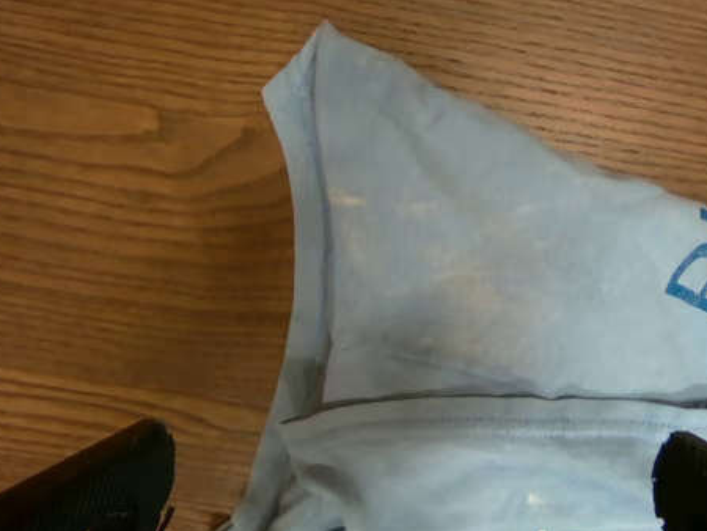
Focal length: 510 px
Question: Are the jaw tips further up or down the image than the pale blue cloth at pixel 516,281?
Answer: The jaw tips are further down in the image.

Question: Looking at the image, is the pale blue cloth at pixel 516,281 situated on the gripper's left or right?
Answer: Looks like right.

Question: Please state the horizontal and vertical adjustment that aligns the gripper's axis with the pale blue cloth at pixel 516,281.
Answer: Go 0.041 metres right and 0.027 metres down.

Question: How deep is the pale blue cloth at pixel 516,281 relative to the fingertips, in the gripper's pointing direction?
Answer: 0.121 metres along the approach axis.

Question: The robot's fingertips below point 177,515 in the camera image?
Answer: No.

